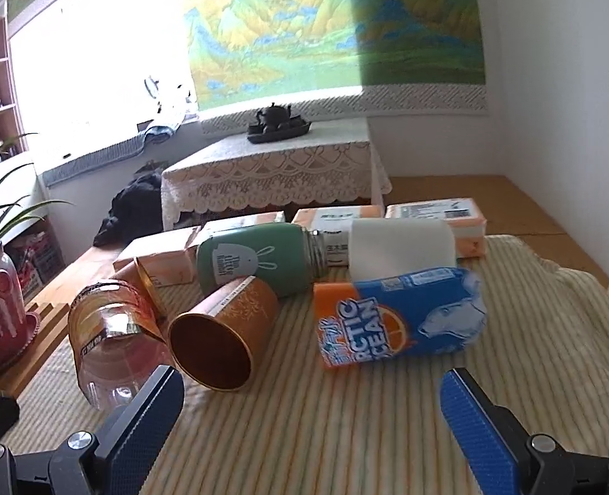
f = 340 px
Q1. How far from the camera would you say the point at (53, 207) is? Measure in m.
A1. 2.1 m.

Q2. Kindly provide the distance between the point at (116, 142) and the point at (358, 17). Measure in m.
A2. 1.5 m.

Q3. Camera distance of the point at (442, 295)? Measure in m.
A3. 0.2 m.

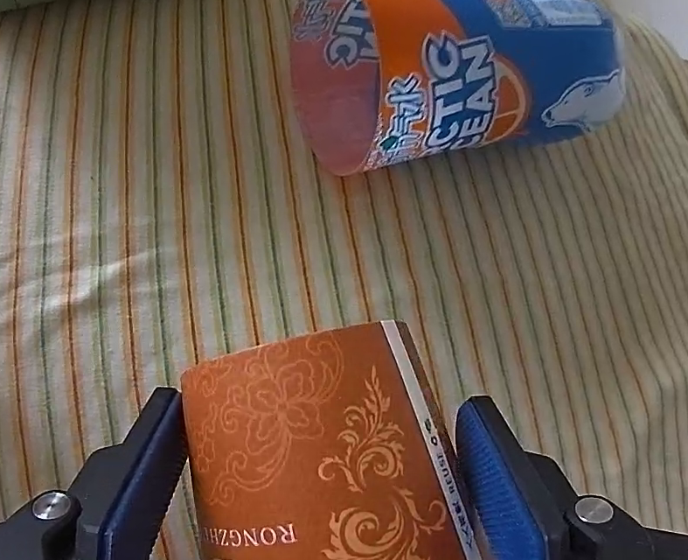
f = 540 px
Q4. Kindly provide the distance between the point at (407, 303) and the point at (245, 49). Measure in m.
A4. 0.1 m.

